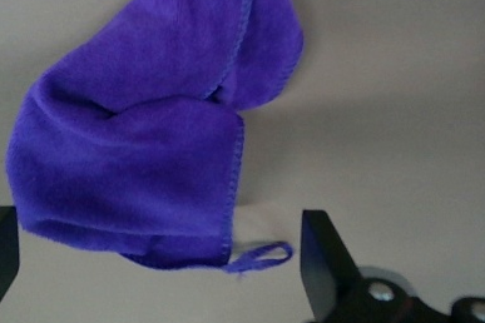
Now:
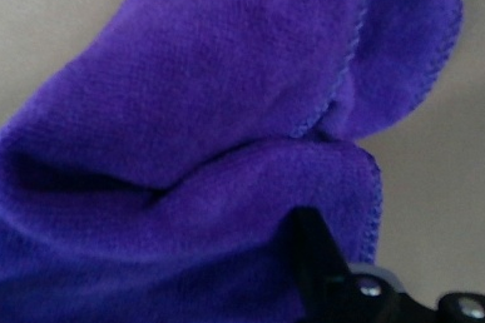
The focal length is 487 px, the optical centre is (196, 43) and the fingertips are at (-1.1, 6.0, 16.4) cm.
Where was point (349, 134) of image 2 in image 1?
[233, 106]
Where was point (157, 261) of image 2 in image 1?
[107, 145]
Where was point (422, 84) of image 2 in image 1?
[277, 85]
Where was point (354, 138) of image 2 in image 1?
[235, 109]
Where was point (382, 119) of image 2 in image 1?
[254, 101]
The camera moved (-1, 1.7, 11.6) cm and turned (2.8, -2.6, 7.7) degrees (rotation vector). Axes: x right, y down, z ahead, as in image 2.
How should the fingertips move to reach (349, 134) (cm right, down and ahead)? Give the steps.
Same point in image 1: (233, 106)
Lens distortion: small
Without the rotation = (233, 106) rotated by (-2.8, 2.6, -7.7) degrees = (265, 124)
Shift in x = 265 - 349 = -84 px
Pixels from centre = 265 - 196 = 69 px
Depth = (focal length * move right - pixels from centre * move ahead) / shift = (487 * (-1) - 69 * 11.6) / (-84) = (-487 - 800.4) / (-84) = -1287.4 / (-84) = 15.3 cm
Right of the camera = (x - centre x) * depth / focal length = (349 - 196) * 15.3 / 487 = 4.8 cm
Down from the camera = (y - centre y) * depth / focal length = (134 - 43) * 15.3 / 487 = 2.9 cm
Offset = (right, down, depth) - fingertips = (4.8, 2.9, 15.3) - (-1.1, 6.0, 16.4) = (5.9, -3.1, -1.1) cm
Between the fingers? no
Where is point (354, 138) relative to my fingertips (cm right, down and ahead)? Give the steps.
Same point in image 1: (235, 109)
Lens distortion: small
Without the rotation = (235, 109) rotated by (-2.8, 2.6, -7.7) degrees = (268, 126)
Shift in x = 268 - 354 = -86 px
Pixels from centre = 268 - 196 = 72 px
Depth = (focal length * move right - pixels from centre * move ahead) / shift = (487 * (-1) - 72 * 11.6) / (-86) = (-487 - 835.2) / (-86) = -1322.2 / (-86) = 15.4 cm
Right of the camera = (x - centre x) * depth / focal length = (354 - 196) * 15.4 / 487 = 5.0 cm
Down from the camera = (y - centre y) * depth / focal length = (138 - 43) * 15.4 / 487 = 3.0 cm
Offset = (right, down, depth) - fingertips = (5.0, 3.0, 15.4) - (-1.1, 6.0, 16.4) = (6.1, -3.0, -1.0) cm
Between the fingers? no
